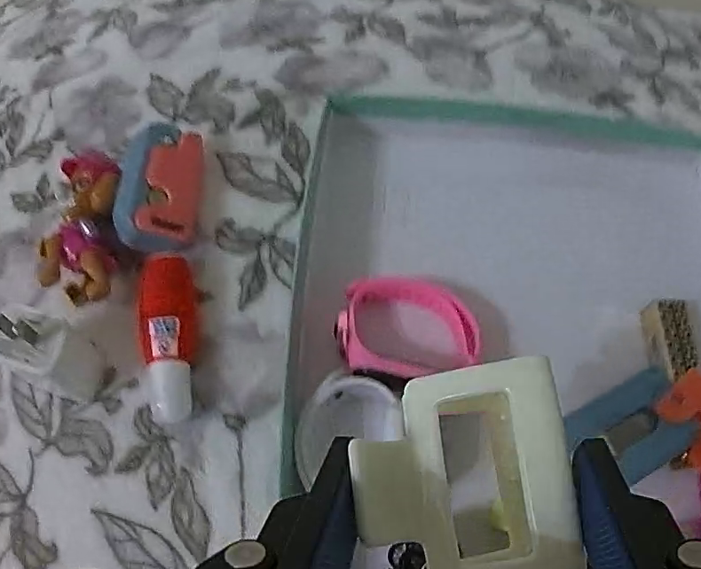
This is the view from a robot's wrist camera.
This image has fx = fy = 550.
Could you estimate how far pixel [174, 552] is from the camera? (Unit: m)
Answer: 0.203m.
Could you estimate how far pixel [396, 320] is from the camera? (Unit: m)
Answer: 0.245m.
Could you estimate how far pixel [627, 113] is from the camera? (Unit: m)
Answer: 0.311m.
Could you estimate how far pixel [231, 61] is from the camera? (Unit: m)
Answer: 0.339m.
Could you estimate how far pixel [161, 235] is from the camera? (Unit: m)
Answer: 0.253m.
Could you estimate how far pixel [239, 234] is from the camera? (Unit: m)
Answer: 0.275m.
